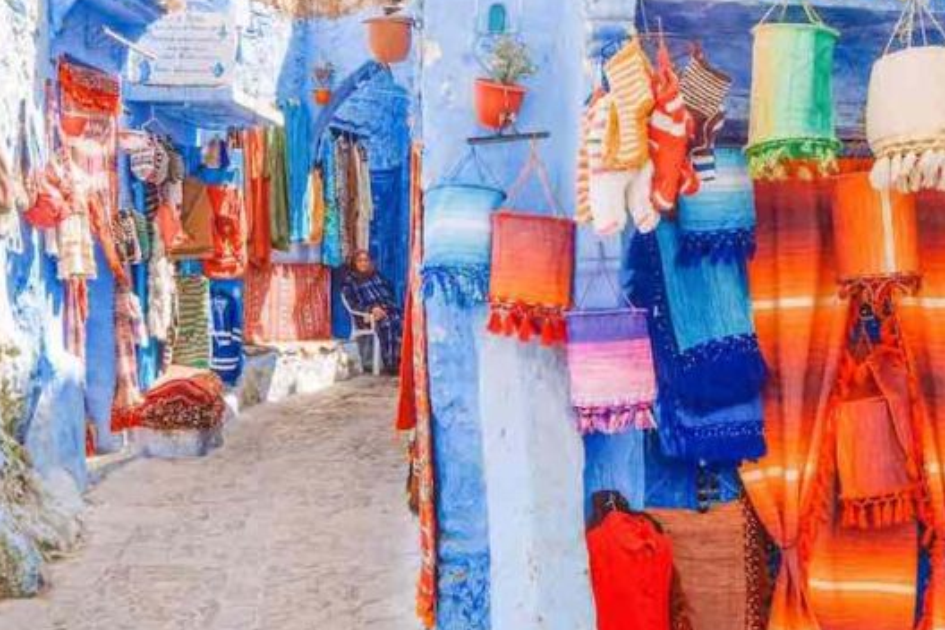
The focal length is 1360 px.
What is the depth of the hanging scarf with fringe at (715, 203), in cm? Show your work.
Edges: (716, 148), (715, 258)
Physical size ≈ 36.3 cm
Size in pixels = √((716 - 715)² + (258 - 148)²) = 110 px
Depth = focal length · physical size / size in pixels = 1360 · 36.3 / 110 = 448.8 cm
